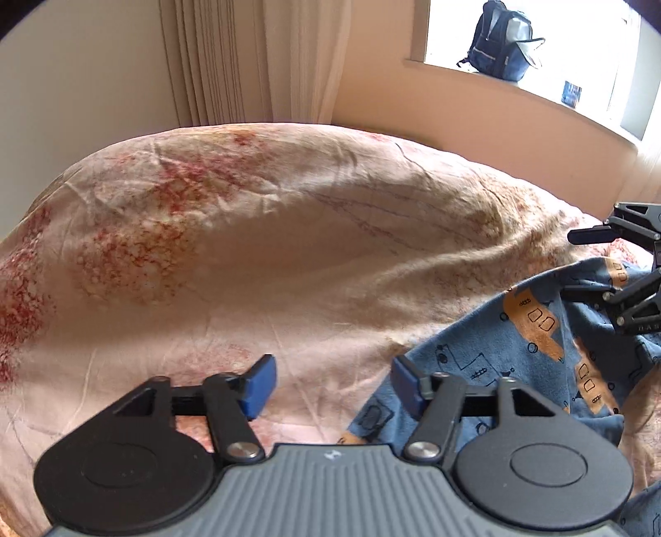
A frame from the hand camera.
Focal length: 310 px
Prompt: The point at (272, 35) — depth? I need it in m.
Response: 1.054

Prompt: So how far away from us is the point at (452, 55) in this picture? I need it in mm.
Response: 1125

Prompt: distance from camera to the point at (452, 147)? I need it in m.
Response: 1.310

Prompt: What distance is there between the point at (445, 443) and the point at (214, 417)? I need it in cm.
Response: 5.8

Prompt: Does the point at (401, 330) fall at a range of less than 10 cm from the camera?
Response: No

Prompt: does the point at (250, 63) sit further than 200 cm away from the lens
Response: No

